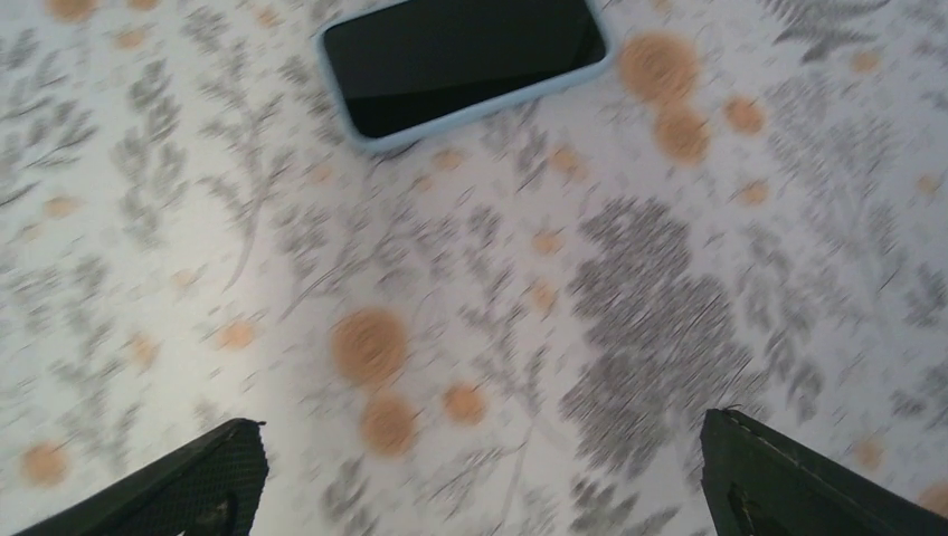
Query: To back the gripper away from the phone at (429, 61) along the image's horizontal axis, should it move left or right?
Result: right
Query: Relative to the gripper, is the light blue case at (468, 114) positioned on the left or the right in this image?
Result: left
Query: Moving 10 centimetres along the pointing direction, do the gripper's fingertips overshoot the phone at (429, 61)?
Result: no
